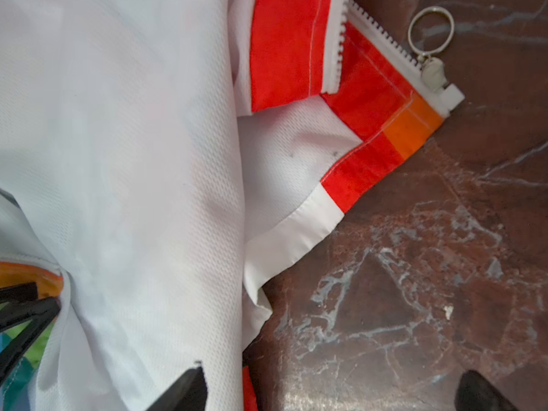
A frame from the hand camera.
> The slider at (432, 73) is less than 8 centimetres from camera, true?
no
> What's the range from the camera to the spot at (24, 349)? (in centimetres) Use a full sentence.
The spot at (24, 349) lies at roughly 25.3 centimetres from the camera.
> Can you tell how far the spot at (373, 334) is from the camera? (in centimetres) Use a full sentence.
Along the camera's viewing axis, the spot at (373, 334) is 16.2 centimetres out.
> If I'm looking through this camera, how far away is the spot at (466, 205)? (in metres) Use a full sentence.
Seen from the camera, the spot at (466, 205) lies at a depth of 0.134 metres.
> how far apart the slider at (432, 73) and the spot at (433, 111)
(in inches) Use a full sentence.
The actual distance between the slider at (432, 73) and the spot at (433, 111) is close to 0.6 inches.
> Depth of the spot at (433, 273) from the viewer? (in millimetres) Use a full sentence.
The range from the camera to the spot at (433, 273) is 144 millimetres.
